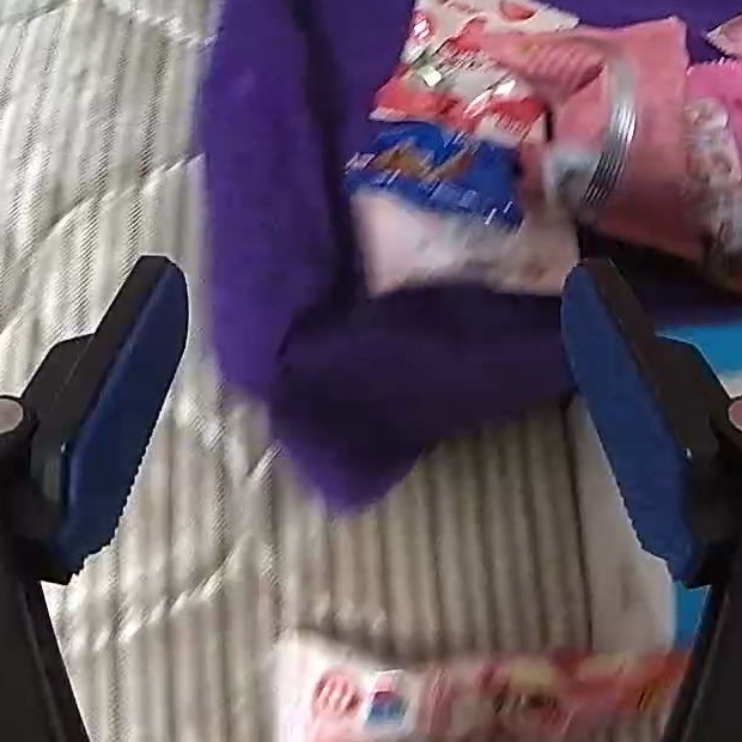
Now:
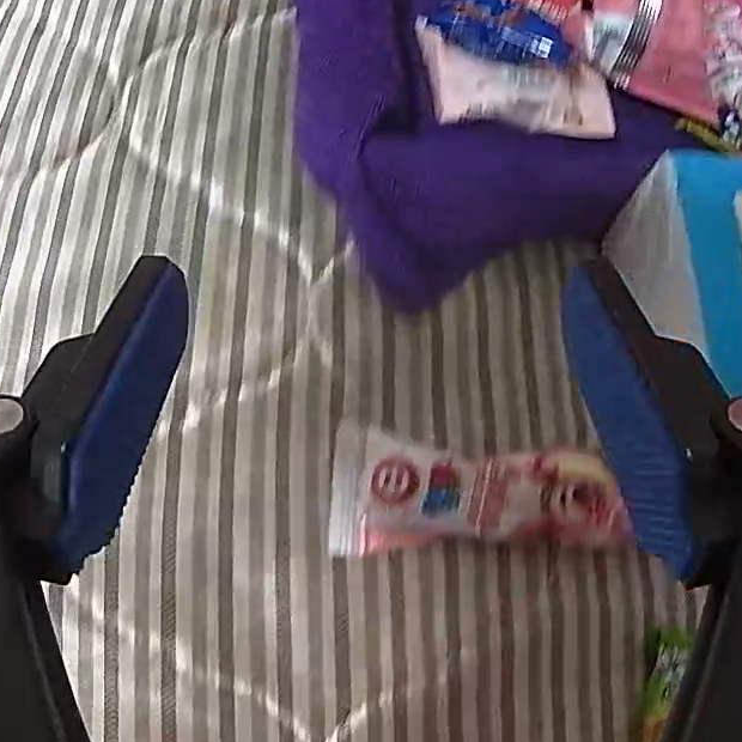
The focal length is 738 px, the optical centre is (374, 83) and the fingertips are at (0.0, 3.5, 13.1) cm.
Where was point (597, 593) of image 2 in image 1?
out of view
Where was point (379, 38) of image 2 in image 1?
[305, 192]
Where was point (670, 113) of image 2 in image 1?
[646, 250]
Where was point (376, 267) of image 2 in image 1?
[310, 466]
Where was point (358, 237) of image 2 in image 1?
[288, 434]
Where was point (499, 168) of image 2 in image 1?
[447, 341]
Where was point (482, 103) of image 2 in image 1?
[426, 268]
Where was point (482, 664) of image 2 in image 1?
out of view
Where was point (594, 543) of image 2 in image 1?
[552, 741]
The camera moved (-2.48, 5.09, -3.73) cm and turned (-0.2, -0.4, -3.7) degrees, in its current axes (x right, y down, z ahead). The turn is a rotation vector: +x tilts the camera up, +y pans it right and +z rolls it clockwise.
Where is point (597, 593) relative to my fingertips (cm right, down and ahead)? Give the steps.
In image 1: out of view, so can't triangulate
Estimated depth: about 17.7 cm
Right of the camera: about 6.8 cm
Down from the camera: about 15.5 cm
From the fingertips = (right, down, depth) - fingertips = (6.8, 15.5, 17.7) - (0.0, 3.5, 13.1) = (6.8, 12.0, 4.6) cm
Is that point where the fingertips would close? no
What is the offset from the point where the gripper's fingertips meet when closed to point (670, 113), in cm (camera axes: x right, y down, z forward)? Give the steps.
In image 1: (646, 250)
Lens distortion: large, but it mostly cancels out here
Corrected for the turn = (646, 250) rotated by (0.2, 0.4, 3.7) degrees = (640, 265)
Parallax in y = 265 - 113 = 152 px
Pixels from centre = 265 - 83 = 182 px
Depth = (focal length * move down - pixels from centre * move ahead) / parallax = (738 * 5.09 - 182 * (-3.73)) / 152 = (3756.42 - (-678.86)) / 152 = 4435.28 / 152 = 29.2 cm
Right of the camera: about 12.4 cm
Down from the camera: about 1.2 cm
From the fingertips = (right, down, depth) - fingertips = (12.4, 1.2, 29.2) - (0.0, 3.5, 13.1) = (12.4, -2.3, 16.1) cm
Is that point where the fingertips would close? no
